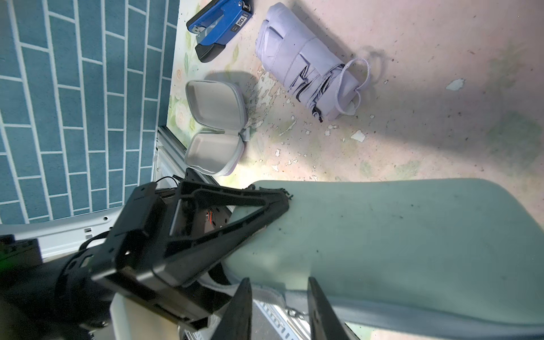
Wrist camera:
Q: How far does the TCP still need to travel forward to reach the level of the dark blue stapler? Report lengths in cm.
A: Approximately 34.4cm.
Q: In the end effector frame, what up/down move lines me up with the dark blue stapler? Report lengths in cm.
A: 16.8cm up.
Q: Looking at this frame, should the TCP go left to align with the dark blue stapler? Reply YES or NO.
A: YES.
